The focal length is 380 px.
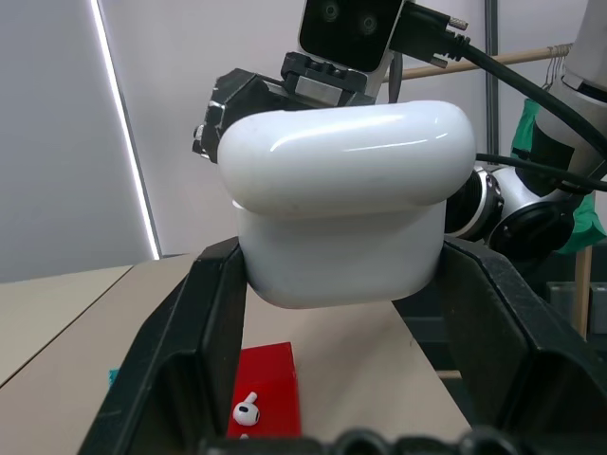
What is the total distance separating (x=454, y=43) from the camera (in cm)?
15.8

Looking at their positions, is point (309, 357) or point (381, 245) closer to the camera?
point (381, 245)

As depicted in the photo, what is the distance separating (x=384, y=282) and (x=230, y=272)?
36 millimetres

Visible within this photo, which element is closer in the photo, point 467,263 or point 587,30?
point 467,263

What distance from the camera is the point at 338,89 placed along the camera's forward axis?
148 mm

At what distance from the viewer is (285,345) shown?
287 millimetres

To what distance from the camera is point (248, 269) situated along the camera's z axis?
0.089 meters

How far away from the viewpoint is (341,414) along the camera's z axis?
0.241 meters

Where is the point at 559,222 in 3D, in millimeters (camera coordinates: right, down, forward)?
(197, -4, 281)

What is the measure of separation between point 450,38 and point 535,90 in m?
0.050

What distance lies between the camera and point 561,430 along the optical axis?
0.060 m

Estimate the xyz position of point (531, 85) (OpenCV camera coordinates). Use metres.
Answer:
(0.105, -0.065, 0.168)

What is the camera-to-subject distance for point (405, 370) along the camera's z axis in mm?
278

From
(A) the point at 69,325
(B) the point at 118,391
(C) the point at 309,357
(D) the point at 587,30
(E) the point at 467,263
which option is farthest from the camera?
(A) the point at 69,325

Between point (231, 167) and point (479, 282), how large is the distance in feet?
0.175

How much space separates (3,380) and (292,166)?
417 millimetres

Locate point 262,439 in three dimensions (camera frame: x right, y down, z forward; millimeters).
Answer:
(-5, 27, 46)

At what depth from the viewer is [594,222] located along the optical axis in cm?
75.9

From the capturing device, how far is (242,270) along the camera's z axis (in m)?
0.089

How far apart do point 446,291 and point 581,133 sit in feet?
0.609

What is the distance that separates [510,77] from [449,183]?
12.5 cm

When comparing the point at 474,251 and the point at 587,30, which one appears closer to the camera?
the point at 474,251

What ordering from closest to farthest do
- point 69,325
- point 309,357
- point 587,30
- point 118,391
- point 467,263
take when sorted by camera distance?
point 118,391 → point 467,263 → point 587,30 → point 309,357 → point 69,325
